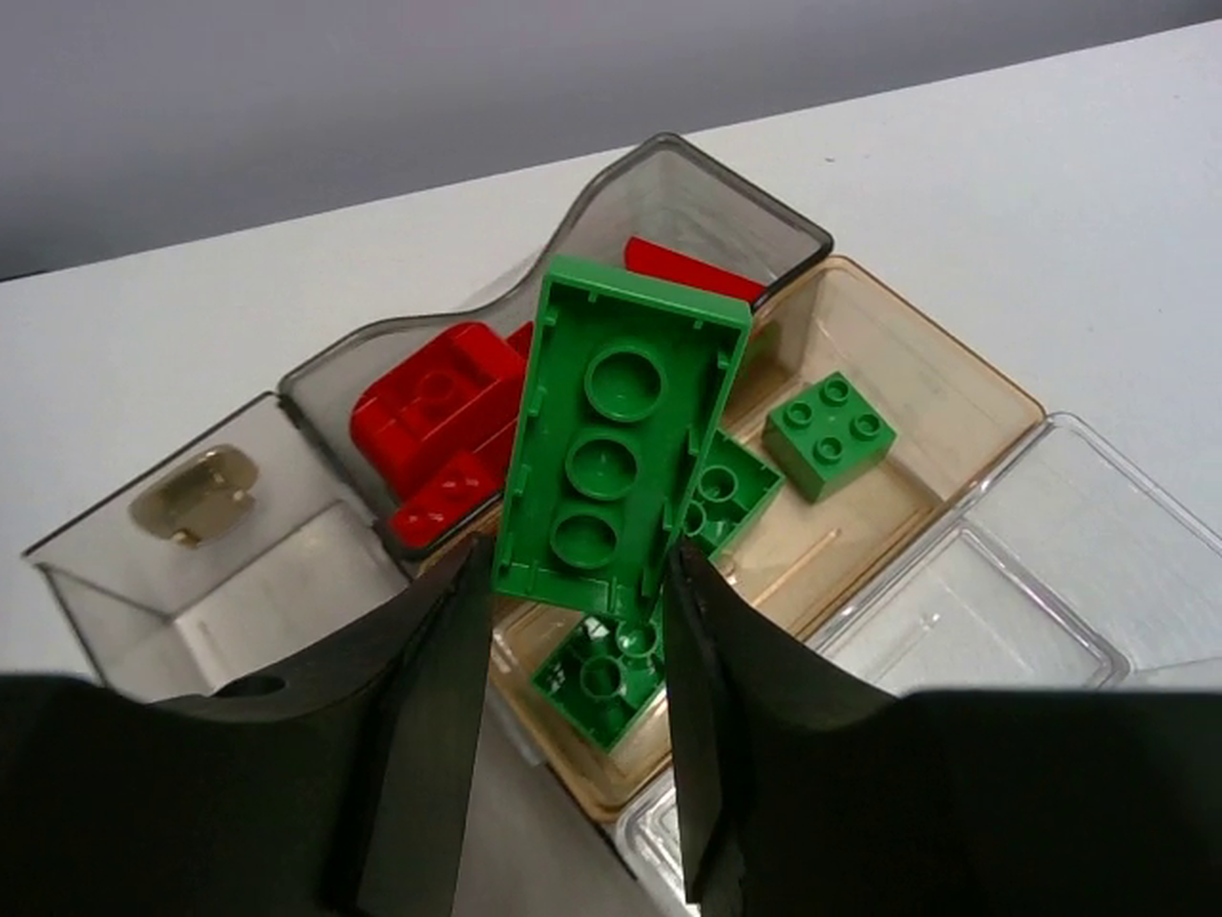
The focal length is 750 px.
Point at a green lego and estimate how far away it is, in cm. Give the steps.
Pixel: (825, 438)
Opposite edges: (796, 396), (857, 476)
Size in pixels = √((857 − 796)² + (476 − 396)²) = 101 px
Physical size ≈ 3.4 cm
Distance from the camera = focal length × physical size / size in pixels = 750 × 3.4 / 101 = 25.2 cm
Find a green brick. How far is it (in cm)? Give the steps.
Pixel: (604, 673)
Opposite edges: (575, 630), (652, 699)
Size in pixels = √((652 − 575)² + (699 − 630)²) = 103 px
Physical size ≈ 3.0 cm
Distance from the camera = focal length × physical size / size in pixels = 750 × 3.0 / 103 = 21.8 cm
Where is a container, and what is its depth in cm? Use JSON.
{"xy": [249, 545], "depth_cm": 26.2}
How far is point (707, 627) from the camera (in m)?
0.098
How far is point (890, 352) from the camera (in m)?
0.236
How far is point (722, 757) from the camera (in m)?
0.074
